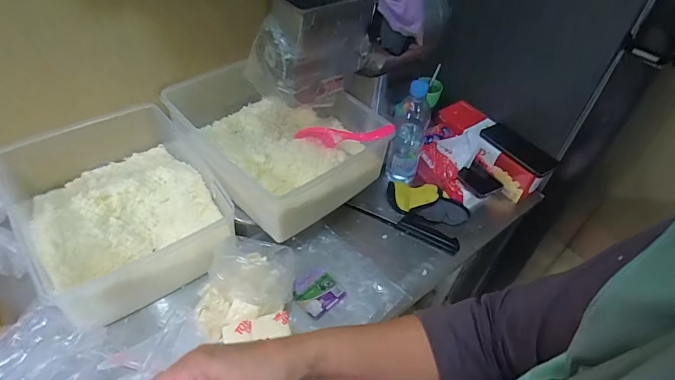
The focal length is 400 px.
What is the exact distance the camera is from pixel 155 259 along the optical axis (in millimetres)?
589

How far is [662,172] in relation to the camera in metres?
1.322

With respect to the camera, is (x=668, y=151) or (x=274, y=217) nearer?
(x=274, y=217)

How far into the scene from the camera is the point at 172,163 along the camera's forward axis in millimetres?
811

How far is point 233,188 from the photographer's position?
69.3 centimetres

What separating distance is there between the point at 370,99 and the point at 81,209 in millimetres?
582

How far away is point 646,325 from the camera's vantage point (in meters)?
0.204

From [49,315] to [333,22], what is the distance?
1.984 feet

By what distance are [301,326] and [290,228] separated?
163mm

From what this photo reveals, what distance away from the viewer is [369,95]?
2.769ft

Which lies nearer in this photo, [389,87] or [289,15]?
[289,15]

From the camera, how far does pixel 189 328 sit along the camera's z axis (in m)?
0.562

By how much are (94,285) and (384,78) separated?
0.603 meters

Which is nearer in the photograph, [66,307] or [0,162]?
[66,307]

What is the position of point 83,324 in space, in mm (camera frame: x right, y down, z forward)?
(-366, 194, 582)

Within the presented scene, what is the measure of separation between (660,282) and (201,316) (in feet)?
1.865

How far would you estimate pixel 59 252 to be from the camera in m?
0.615

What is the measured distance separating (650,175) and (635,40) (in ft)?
2.665

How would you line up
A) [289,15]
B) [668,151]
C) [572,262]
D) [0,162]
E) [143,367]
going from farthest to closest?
[572,262] > [668,151] > [0,162] > [289,15] > [143,367]

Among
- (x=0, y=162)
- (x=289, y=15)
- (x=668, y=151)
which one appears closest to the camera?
(x=289, y=15)

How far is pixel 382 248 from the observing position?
0.775m

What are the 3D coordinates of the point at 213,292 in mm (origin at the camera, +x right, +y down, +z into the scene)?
(-189, 157, 616)

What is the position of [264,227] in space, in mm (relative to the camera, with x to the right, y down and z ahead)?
(-125, 65, 693)
